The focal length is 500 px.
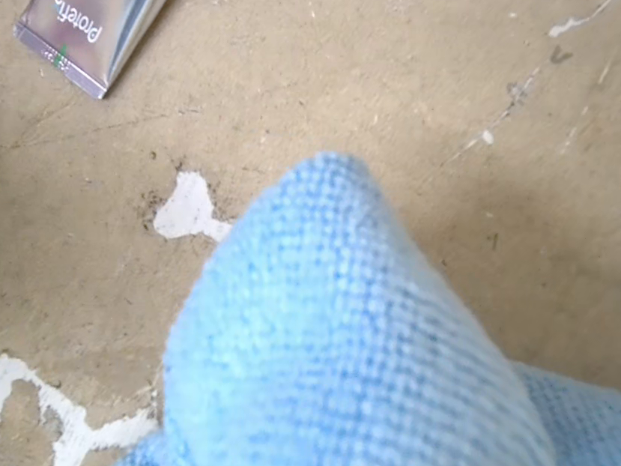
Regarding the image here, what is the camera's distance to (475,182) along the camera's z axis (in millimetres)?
135

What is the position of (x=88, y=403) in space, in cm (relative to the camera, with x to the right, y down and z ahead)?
(-6.3, 4.5, 13.7)

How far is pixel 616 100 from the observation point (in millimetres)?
134

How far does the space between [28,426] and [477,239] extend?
0.437 ft

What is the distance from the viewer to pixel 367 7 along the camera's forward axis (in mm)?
166

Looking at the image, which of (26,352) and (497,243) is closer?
(497,243)

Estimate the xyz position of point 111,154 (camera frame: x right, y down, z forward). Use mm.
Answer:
(-65, -23, 169)

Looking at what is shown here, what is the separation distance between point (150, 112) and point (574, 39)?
127mm

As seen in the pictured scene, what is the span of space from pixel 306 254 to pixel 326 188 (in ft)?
0.034

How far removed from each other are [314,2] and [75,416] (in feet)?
0.454

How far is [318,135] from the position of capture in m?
0.152

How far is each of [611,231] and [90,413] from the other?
142 millimetres

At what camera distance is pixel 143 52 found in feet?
0.598

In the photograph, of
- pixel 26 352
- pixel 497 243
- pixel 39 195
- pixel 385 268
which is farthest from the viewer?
pixel 39 195

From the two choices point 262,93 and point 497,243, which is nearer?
point 497,243

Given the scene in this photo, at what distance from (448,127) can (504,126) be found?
0.014 metres

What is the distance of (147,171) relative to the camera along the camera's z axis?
16.2 cm

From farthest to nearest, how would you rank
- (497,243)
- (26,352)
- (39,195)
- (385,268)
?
(39,195) > (26,352) > (497,243) > (385,268)

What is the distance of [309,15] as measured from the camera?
0.170 m

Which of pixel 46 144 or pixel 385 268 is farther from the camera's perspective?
pixel 46 144

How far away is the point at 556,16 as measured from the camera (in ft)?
0.487

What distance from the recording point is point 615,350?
0.111 meters

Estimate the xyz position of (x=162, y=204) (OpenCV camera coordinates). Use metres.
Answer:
(-0.045, -0.007, 0.156)
